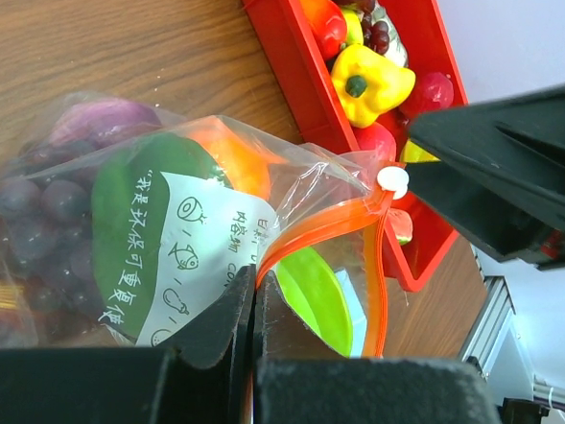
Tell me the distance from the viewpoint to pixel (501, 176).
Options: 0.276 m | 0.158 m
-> 0.158 m
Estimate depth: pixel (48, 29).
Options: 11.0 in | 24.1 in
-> 11.0 in
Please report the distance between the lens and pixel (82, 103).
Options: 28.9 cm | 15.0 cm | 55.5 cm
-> 28.9 cm
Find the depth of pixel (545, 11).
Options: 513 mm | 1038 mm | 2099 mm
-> 513 mm
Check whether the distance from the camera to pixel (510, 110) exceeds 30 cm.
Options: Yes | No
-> No
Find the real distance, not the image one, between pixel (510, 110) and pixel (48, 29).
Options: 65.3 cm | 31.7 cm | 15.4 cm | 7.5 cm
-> 31.7 cm
